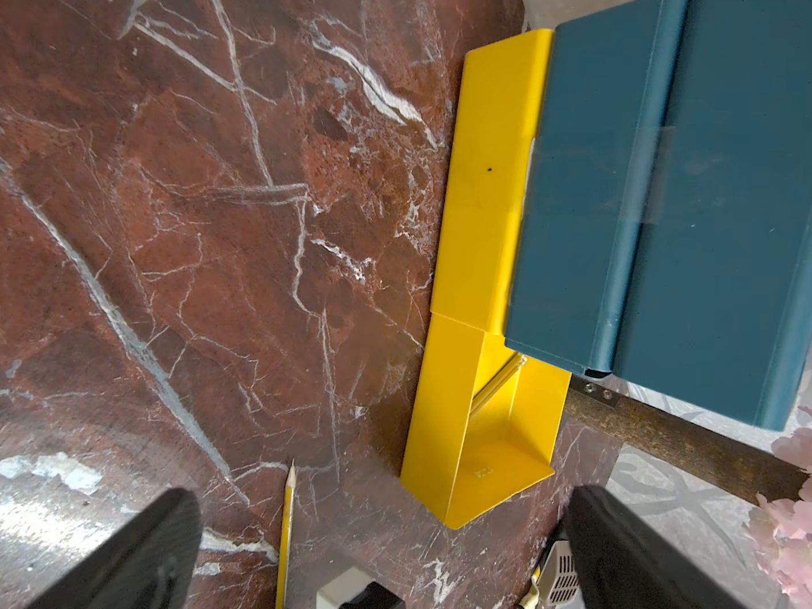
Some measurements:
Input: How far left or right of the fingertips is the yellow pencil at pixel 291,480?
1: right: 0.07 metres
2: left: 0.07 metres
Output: 2
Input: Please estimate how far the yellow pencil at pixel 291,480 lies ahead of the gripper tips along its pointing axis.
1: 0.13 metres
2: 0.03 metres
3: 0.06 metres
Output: 1
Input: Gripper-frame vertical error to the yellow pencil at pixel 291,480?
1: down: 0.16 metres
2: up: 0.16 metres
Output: 1
